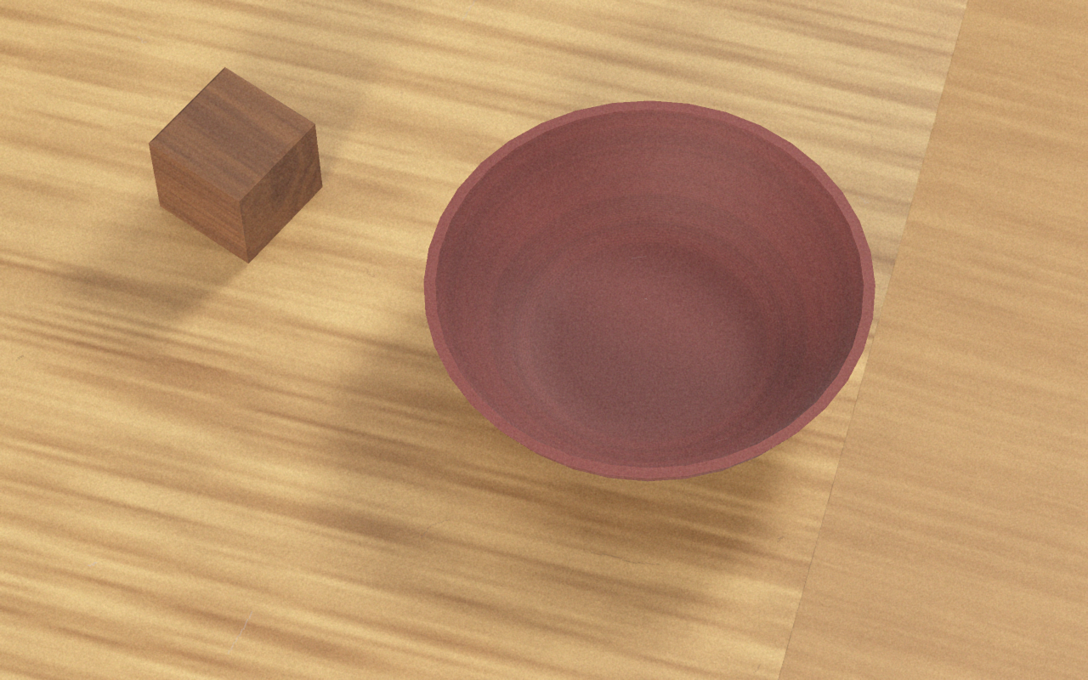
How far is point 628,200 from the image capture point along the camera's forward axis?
99.4 cm

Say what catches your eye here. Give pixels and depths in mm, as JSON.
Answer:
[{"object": "block", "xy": [236, 164], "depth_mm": 977}]

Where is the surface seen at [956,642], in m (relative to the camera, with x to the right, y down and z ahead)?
(0.204, 0.149, 1.819)

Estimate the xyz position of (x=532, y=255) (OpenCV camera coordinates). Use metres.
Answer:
(-0.003, -0.023, 0.987)

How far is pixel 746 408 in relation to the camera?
0.964 metres

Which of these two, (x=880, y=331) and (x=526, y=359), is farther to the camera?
(x=880, y=331)

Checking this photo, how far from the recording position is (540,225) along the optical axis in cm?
98.8

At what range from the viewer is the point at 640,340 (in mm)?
978

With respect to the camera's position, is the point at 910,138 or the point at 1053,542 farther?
the point at 1053,542

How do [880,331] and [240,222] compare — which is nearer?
[240,222]

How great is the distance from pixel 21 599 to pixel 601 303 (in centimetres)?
17.3

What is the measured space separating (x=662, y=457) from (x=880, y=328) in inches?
38.50

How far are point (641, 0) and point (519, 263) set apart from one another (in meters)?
0.103

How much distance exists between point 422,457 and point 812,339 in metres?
0.107

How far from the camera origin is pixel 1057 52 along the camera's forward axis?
2013mm

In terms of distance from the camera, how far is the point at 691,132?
0.986m

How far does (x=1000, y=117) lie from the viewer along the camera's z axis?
78.33 inches

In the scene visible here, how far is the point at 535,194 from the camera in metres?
0.986
